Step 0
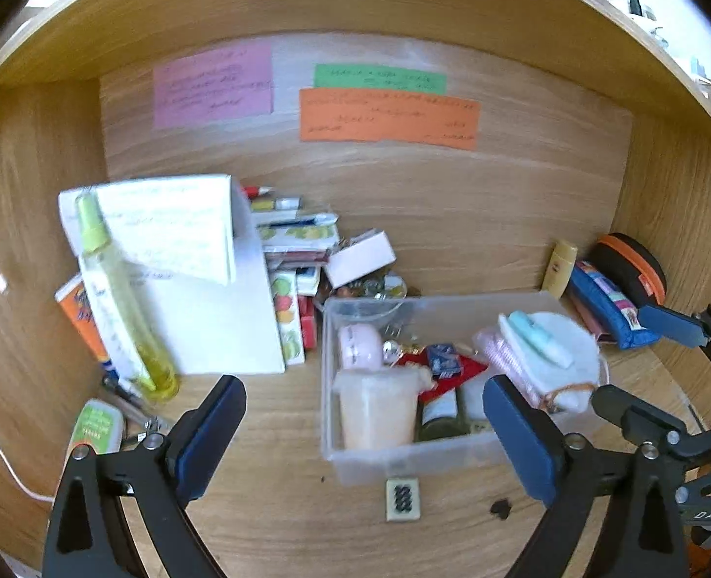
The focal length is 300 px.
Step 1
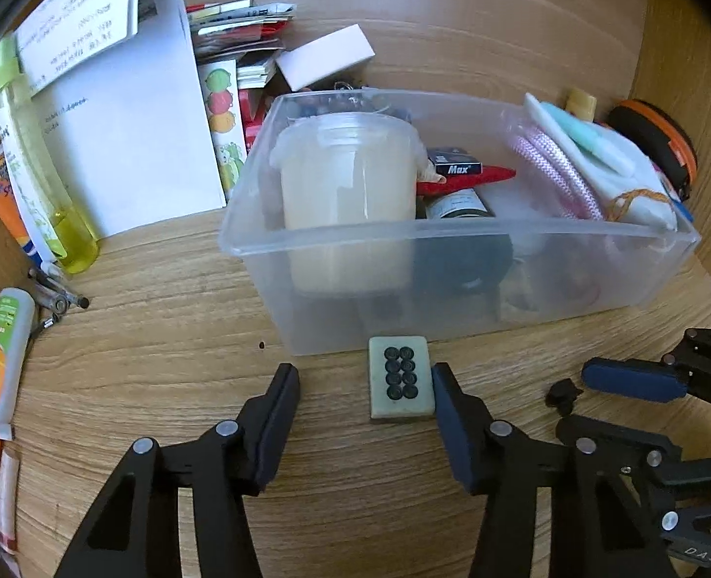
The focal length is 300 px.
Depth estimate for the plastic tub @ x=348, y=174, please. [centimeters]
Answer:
I'd say 10.2 cm.
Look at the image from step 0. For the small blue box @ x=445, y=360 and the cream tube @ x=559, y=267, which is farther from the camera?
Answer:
The cream tube is more distant.
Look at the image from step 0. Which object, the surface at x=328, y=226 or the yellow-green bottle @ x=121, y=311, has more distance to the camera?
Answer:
The surface at x=328, y=226 is deeper.
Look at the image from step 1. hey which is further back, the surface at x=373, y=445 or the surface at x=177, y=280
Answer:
The surface at x=177, y=280 is more distant.
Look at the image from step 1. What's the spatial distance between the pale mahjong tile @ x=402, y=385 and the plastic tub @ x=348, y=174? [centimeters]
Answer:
approx 8.1 cm
